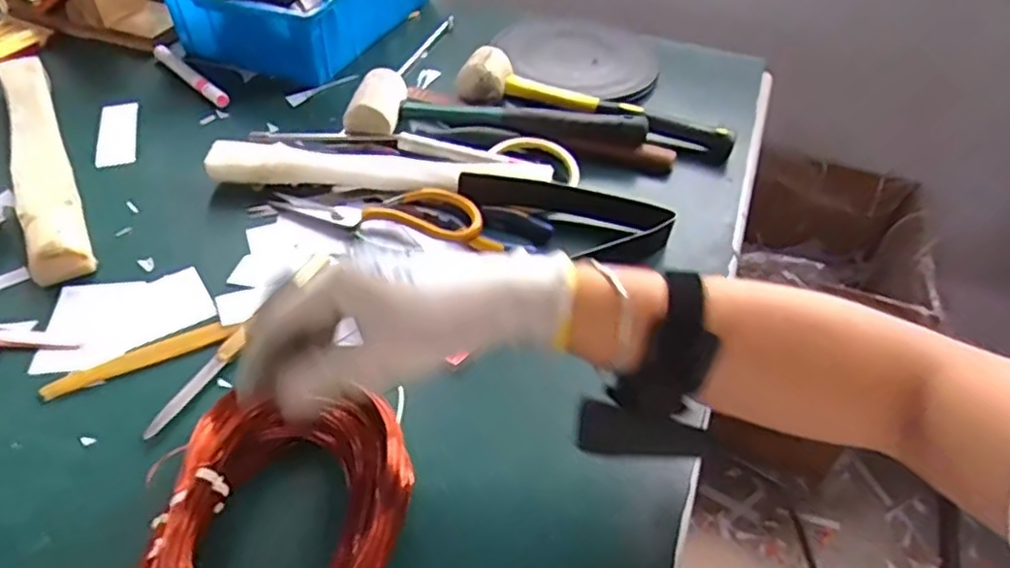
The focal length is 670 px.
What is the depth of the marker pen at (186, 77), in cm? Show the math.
Edges: (154, 47), (228, 105)
Actual span across the line of sight ≈ 10.1 cm
Apparent span = √((228 − 154)² + (105 − 47)²) = 94 px
Distance from the camera = focal length × actual span / apparent span = 670 × 10.1 / 94 = 72.0 cm
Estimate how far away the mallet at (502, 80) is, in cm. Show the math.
Edges: (460, 69), (734, 135)
Actual span across the line of sight ≈ 28.3 cm
Apparent span = √((734 − 460)² + (135 − 69)²) = 282 px
Distance from the camera = focal length × actual span / apparent span = 670 × 28.3 / 282 = 67.2 cm
